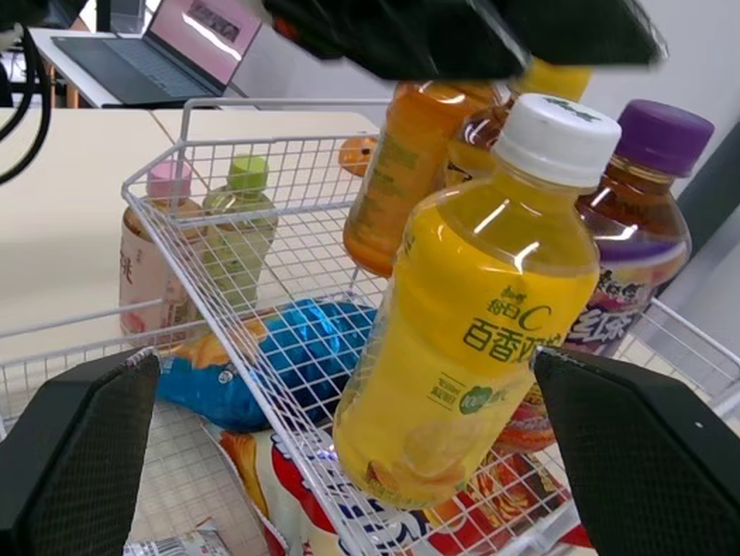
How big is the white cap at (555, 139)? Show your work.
Physical size ≈ 3.0 cm
Opposite edges: (507, 117), (607, 163)
Size in the image = √((607 − 507)² + (163 − 117)²) = 110 px
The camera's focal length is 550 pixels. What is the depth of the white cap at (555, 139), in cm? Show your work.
Distance = focal length × physical size ÷ size in the image = 550 × 3.0 ÷ 110 = 15.0 cm
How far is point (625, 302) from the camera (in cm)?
20.3
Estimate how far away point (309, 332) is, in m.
0.357
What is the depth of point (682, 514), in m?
0.064
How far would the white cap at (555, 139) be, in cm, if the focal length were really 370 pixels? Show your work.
Distance = focal length × physical size ÷ size in the image = 370 × 3.0 ÷ 110 = 10.1 cm
